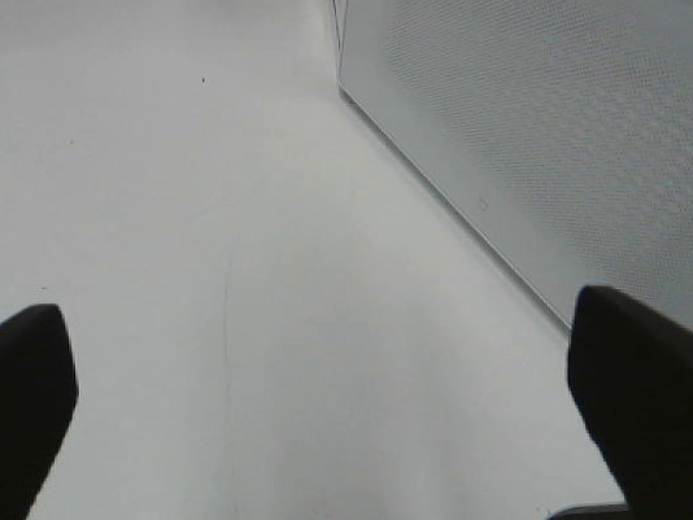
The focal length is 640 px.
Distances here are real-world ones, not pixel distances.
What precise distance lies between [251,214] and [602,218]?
222mm

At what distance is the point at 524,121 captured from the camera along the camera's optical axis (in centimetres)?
35.0

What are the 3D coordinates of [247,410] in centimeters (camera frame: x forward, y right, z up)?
(34.4, -5.3, -8.0)

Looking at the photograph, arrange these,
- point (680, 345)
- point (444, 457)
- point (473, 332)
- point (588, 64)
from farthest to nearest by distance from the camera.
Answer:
point (473, 332) → point (444, 457) → point (588, 64) → point (680, 345)

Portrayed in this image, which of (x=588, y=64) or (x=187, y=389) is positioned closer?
(x=588, y=64)

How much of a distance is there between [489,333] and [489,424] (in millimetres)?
58

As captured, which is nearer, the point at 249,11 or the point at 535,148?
the point at 535,148

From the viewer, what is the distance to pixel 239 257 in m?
0.411

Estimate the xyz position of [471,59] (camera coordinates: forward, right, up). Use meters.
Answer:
(0.369, 0.072, 0.116)

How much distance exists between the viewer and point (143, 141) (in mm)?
474

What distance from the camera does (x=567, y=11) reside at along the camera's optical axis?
297 millimetres

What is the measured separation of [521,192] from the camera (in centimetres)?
37.6

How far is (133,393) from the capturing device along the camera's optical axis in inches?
13.55

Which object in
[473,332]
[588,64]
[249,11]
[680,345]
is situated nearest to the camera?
[680,345]

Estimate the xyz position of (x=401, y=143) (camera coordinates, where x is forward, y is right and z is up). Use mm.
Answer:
(473, 41, 87)

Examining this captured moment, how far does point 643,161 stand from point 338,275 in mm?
188

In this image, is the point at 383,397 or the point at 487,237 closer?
the point at 383,397

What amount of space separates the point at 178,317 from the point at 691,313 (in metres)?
0.267

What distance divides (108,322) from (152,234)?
71 millimetres

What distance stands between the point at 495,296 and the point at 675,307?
0.377 feet

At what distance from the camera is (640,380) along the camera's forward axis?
0.341 feet

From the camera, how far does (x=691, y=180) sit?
27.6 centimetres

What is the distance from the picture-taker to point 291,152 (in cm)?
48.0
